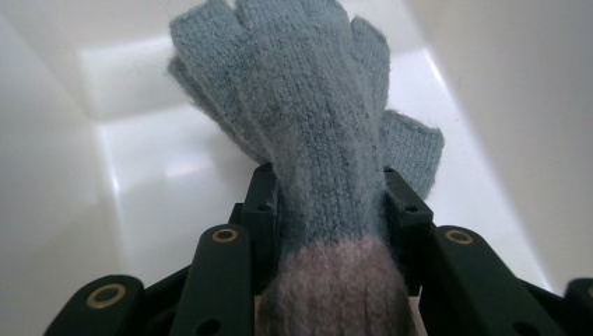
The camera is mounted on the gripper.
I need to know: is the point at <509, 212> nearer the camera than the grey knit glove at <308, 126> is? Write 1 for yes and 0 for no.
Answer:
0
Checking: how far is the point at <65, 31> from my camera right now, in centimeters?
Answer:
16cm.
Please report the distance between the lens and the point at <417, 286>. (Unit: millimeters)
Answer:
79mm.
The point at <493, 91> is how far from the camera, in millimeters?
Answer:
172mm.
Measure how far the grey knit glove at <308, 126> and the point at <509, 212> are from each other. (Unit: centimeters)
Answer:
15cm.
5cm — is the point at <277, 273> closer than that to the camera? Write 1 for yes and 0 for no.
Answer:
0
